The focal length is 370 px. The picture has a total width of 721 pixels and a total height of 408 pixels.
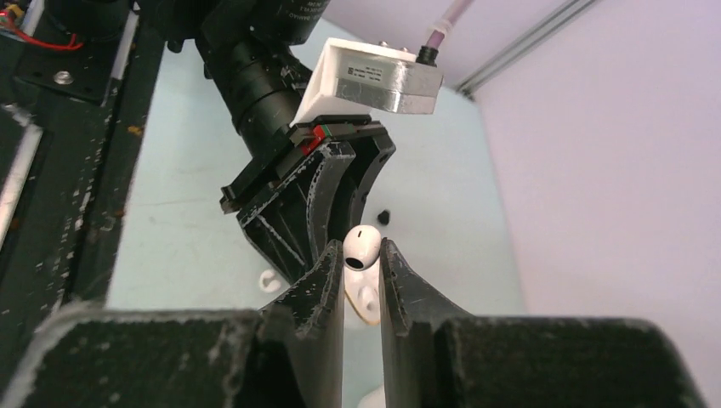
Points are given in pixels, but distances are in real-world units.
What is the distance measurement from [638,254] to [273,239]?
0.629 meters

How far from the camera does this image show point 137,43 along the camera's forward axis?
1.456 feet

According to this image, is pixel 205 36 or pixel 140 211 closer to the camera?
pixel 205 36

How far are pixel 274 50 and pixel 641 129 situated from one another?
670 mm

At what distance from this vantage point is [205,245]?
0.404 metres

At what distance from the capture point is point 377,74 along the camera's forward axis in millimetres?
167

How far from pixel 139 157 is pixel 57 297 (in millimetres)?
157

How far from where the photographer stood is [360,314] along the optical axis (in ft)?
0.747

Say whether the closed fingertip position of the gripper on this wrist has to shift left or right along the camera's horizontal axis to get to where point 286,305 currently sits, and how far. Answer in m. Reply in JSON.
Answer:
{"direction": "left", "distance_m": 0.017}

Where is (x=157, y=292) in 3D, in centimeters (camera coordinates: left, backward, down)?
(20.4, -36.0, 8.8)

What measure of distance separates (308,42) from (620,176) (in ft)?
1.959

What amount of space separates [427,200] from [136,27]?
501 millimetres

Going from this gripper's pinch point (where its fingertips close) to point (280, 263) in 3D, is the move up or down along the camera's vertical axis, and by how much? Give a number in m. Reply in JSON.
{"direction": "down", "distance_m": 0.022}

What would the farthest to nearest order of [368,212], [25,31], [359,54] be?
1. [368,212]
2. [25,31]
3. [359,54]

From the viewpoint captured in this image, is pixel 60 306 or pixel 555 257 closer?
pixel 60 306

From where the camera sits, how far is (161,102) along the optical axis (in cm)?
43.5

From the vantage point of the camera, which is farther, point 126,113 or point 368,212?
point 368,212

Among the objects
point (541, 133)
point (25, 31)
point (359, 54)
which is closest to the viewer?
point (359, 54)

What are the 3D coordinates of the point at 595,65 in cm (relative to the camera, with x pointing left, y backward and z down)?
(-45.7, -71.4, -27.5)

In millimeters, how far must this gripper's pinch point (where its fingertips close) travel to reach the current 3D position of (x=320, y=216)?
74

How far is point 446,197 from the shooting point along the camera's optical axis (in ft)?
2.320

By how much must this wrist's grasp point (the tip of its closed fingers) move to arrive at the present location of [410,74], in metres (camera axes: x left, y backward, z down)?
(-0.021, -0.013, -0.076)

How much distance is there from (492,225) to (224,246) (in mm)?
553

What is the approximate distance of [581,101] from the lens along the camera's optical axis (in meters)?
0.722

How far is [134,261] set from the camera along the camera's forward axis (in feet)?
1.175

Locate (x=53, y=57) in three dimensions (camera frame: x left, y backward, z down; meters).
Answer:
(0.321, -0.374, -0.152)

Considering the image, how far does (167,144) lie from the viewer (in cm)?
42.1
